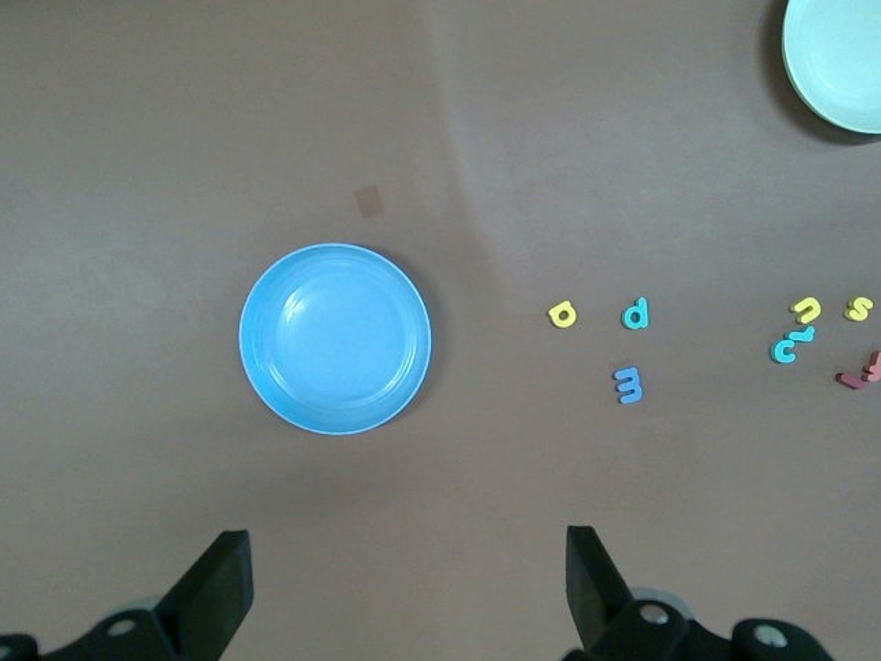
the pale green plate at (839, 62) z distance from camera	529 millimetres
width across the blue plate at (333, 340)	198 millimetres
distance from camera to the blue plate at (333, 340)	567 millimetres
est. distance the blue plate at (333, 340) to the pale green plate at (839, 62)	583 millimetres
